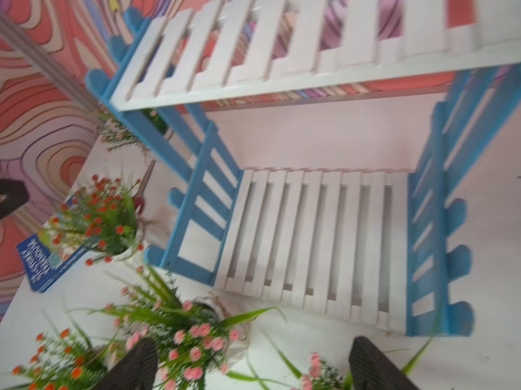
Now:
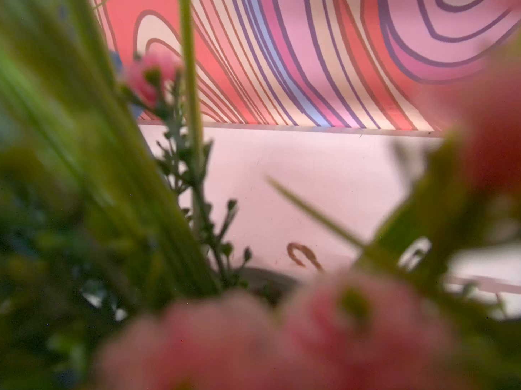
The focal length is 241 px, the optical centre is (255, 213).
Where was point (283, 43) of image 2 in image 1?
hidden
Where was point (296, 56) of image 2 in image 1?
hidden
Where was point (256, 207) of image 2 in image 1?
[265, 151]
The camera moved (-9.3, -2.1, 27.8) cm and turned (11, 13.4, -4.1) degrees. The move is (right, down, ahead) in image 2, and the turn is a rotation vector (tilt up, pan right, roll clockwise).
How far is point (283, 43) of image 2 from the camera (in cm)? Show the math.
Same point in image 1: hidden, so can't triangulate
Depth ≈ 26.1 cm
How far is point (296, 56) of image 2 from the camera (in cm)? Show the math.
Same point in image 1: hidden, so can't triangulate
Depth ≈ 26.8 cm
